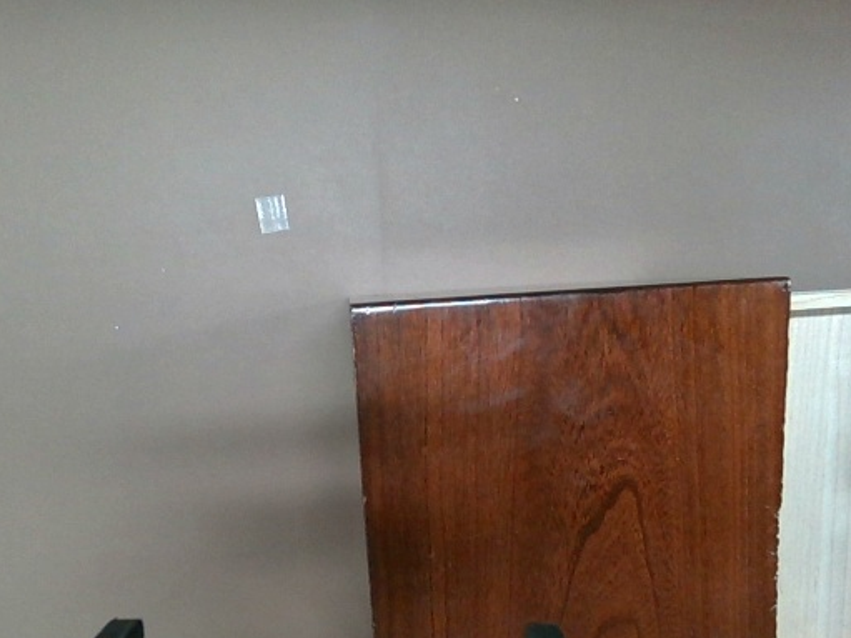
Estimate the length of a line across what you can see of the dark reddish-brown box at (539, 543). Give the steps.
Physical size ≈ 25.2 cm
Endpoints: (367, 554), (776, 530)
Size in the image = √((776 − 367)² + (554 − 530)²) = 410 px
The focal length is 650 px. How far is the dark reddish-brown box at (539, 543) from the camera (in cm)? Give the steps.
Distance = focal length × physical size / size in the image = 650 × 25.2 / 410 = 40.0 cm
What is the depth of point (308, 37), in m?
0.524
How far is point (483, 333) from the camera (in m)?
0.363
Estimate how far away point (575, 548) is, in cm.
38.8
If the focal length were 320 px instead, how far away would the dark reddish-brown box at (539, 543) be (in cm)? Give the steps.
Distance = focal length × physical size / size in the image = 320 × 25.2 / 410 = 19.7 cm
